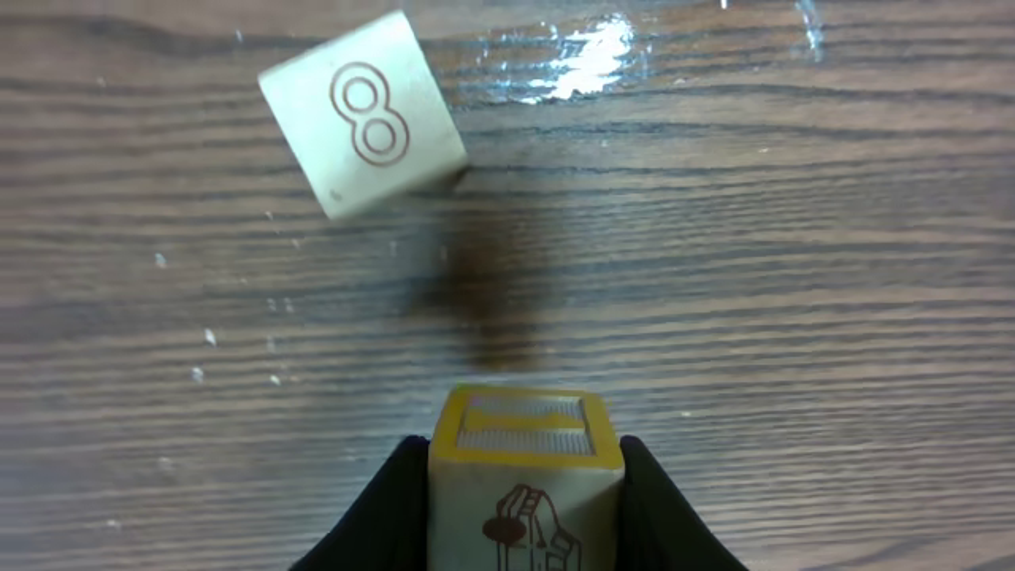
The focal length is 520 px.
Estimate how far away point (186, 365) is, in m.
0.14
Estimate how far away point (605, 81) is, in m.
0.13
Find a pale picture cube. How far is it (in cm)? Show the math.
Position in the image: (527, 460)
Opposite edges: (428, 478), (622, 478)
Apparent span = 622 - 428 = 194 px
True span: about 2.9 cm
Depth = focal length * true span / apparent span = 520 * 2.9 / 194 = 7.8 cm
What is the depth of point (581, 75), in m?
0.13
